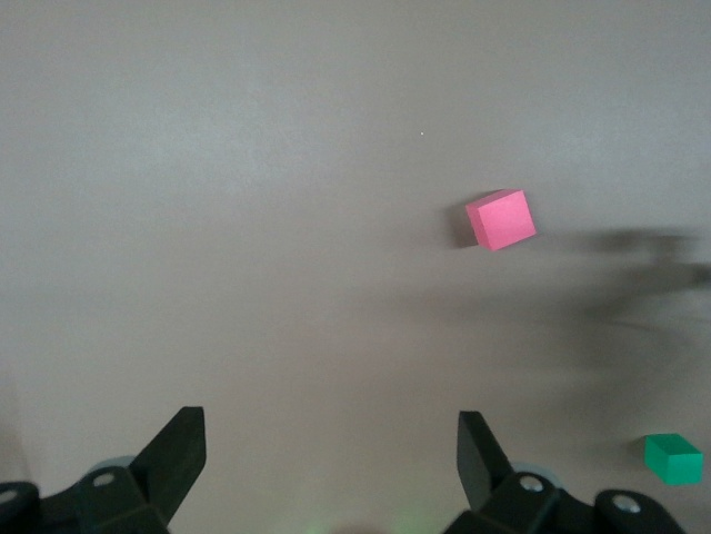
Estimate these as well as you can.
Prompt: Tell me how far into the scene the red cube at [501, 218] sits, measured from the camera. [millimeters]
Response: 535 millimeters.

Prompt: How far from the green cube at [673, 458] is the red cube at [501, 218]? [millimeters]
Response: 441 millimeters.

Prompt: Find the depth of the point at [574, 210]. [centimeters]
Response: 59.3 centimeters.

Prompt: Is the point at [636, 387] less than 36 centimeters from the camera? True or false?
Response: False.

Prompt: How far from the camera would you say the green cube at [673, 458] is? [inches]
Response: 24.2 inches.

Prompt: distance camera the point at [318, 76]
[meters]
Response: 0.556 meters.

